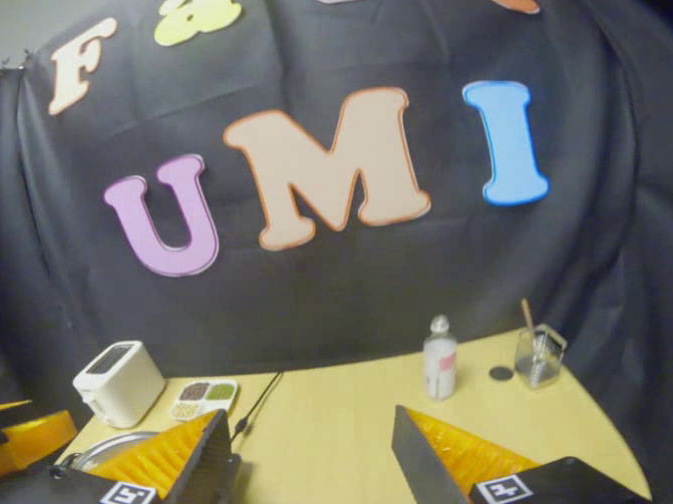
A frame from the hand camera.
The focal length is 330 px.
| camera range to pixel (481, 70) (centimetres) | 54 |
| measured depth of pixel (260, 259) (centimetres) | 66 |
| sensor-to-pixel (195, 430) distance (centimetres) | 11 |
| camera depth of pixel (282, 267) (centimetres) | 67 |
